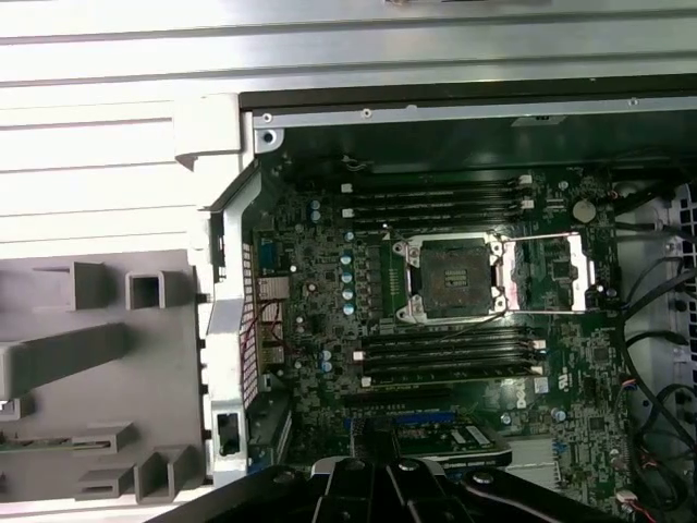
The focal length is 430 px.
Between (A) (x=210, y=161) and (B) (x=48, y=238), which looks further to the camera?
(B) (x=48, y=238)

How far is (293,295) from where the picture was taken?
361mm

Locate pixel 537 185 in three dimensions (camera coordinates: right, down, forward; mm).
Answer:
(164, -70, 370)

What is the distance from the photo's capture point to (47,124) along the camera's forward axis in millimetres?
380

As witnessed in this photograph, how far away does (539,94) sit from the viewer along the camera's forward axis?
0.217m

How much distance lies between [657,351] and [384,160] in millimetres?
297

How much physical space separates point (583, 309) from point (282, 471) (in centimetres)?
28.7

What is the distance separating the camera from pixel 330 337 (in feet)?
1.185

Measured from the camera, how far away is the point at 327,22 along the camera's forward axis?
386mm

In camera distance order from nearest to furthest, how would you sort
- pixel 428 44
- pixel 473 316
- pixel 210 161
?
1. pixel 210 161
2. pixel 473 316
3. pixel 428 44

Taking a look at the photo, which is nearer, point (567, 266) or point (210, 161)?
point (210, 161)

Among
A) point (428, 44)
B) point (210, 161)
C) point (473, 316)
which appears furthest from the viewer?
point (428, 44)

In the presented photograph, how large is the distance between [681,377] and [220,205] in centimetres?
41.6

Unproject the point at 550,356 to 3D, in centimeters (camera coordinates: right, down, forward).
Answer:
(17.3, 7.6, 36.5)

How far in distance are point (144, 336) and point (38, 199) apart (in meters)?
0.155

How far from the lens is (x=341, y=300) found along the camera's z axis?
1.186ft

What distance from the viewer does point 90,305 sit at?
35.2cm

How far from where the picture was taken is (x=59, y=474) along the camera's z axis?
366mm

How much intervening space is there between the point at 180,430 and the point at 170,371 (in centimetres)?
5.2

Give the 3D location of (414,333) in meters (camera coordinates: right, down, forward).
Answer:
(0.056, 0.056, 0.361)

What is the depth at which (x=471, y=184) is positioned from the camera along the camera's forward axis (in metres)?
0.364

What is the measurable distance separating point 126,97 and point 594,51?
16.64 inches
